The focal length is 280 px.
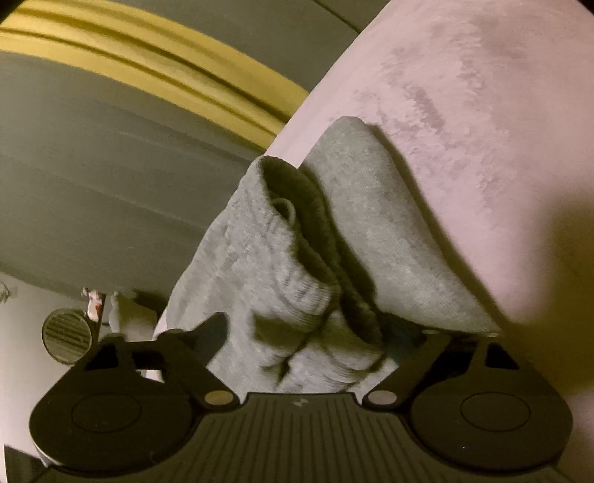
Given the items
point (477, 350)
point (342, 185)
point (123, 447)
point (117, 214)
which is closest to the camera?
point (123, 447)

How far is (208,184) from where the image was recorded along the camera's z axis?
1.216 metres

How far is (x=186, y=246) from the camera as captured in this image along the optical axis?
1491mm

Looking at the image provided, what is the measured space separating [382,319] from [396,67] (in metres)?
0.224

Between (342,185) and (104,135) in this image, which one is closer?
(342,185)

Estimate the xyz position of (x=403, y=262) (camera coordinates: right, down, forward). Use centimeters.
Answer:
(4.5, 0.4, 12.1)

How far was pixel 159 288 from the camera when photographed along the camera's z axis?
1717 millimetres

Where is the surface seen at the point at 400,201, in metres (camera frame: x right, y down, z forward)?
(0.049, -0.027, 0.135)

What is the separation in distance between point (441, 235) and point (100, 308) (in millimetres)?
2357

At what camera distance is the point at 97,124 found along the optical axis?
82.6 centimetres

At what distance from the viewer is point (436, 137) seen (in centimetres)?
15.6

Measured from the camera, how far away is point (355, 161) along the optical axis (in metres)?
0.160

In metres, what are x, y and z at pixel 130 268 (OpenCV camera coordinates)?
(-1.119, 0.096, 1.526)

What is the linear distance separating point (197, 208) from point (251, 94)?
62.5 cm

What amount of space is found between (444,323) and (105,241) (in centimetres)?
173.2

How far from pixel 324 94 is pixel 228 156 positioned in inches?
34.99

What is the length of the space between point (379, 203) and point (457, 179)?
0.052 meters

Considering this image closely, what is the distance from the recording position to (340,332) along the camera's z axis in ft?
0.395

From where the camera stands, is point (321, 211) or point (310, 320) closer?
point (310, 320)

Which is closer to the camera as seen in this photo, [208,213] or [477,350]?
[477,350]

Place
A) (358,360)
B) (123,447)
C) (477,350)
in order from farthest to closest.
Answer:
(358,360) > (477,350) > (123,447)

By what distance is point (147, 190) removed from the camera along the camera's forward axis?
115.5 cm

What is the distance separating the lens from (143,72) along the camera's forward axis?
2.490 ft
